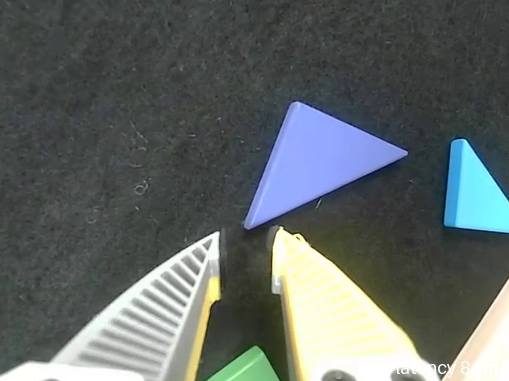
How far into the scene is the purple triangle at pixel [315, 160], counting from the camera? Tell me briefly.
It's 14.8 centimeters away.
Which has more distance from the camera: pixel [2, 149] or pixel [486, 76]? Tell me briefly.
It would be pixel [486, 76].
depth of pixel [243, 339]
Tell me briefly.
15.1 centimeters, roughly.
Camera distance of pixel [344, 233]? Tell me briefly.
15.8 centimeters.
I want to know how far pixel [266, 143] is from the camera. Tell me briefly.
Depth: 15.2 centimeters.
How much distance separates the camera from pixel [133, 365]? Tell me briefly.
Looks like 7.9 centimeters.
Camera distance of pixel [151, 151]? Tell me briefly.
14.3 centimeters, roughly.
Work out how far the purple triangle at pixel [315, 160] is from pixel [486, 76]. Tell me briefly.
Straight line: 8.3 centimeters.
